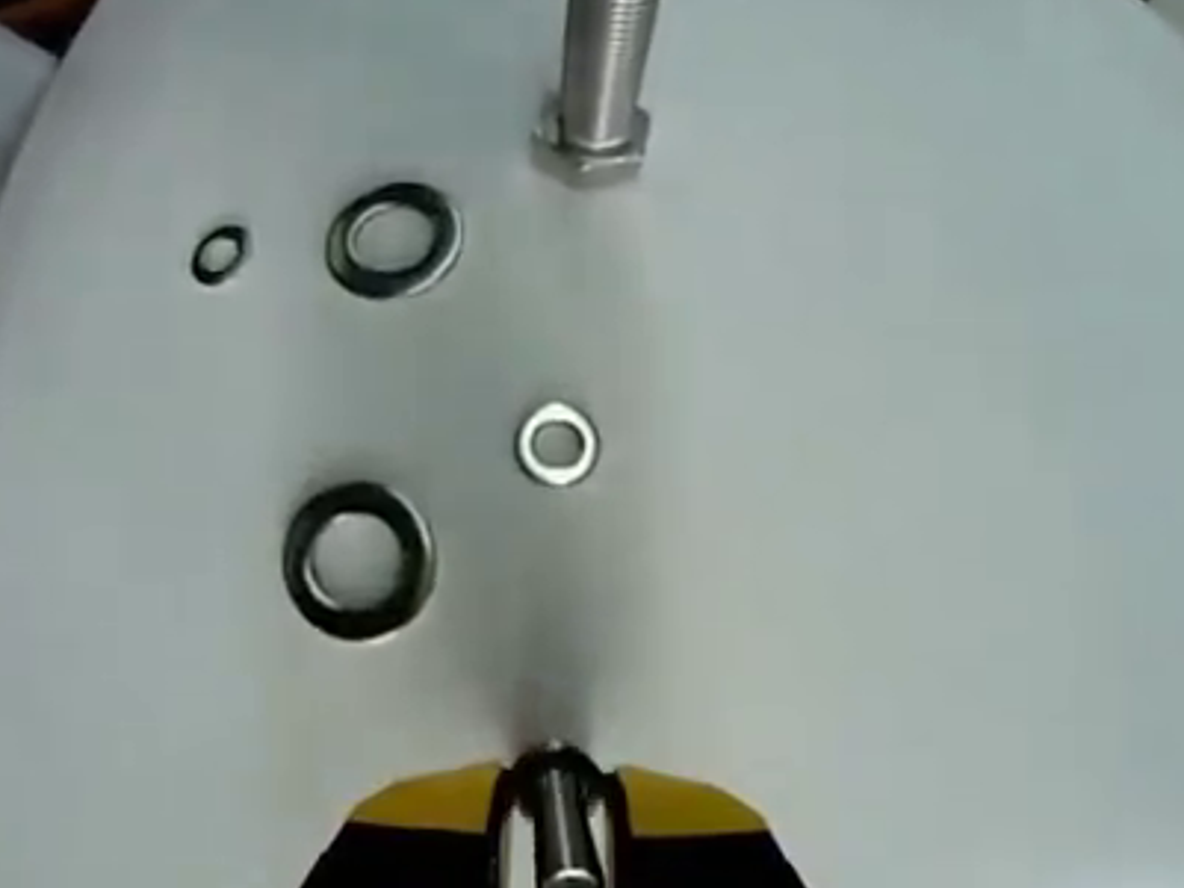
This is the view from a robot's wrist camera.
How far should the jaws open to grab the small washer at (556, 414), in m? 0.018 m.
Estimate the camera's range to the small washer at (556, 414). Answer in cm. 14.0 cm.
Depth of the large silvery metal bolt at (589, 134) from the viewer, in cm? 13.7 cm.
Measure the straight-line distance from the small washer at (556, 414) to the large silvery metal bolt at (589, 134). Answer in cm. 7.2 cm.
